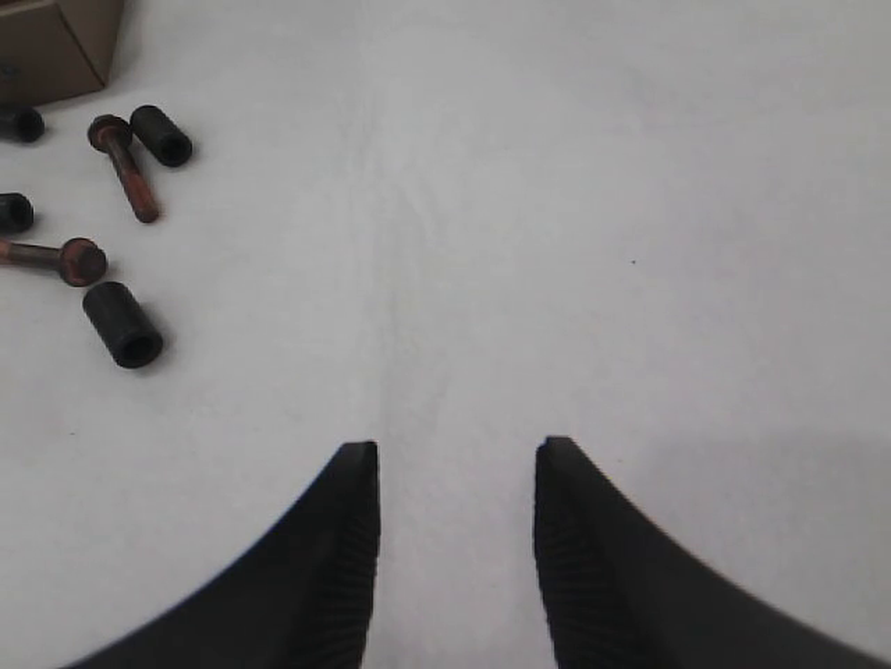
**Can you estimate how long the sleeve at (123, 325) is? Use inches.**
1.5in

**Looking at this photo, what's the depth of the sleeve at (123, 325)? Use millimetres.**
251mm

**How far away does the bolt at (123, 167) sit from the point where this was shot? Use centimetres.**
32.4cm

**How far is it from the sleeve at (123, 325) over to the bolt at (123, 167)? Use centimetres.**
10.8cm

